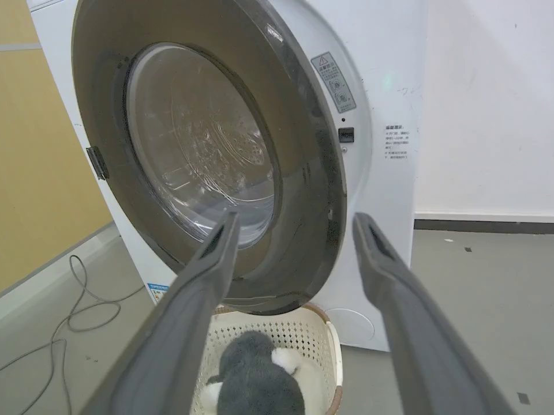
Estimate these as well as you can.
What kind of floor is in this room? A plain grey floor
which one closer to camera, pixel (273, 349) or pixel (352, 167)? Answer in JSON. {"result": "pixel (352, 167)"}
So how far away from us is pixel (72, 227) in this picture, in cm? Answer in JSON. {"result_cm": 109.6}
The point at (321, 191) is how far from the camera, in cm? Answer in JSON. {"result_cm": 26.2}
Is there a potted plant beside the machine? No, none in sight
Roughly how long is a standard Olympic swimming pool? An Olympic swimming pool is 50 metres long.
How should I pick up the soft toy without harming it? Grip it gently around its plump body and lift it slowly straight up.
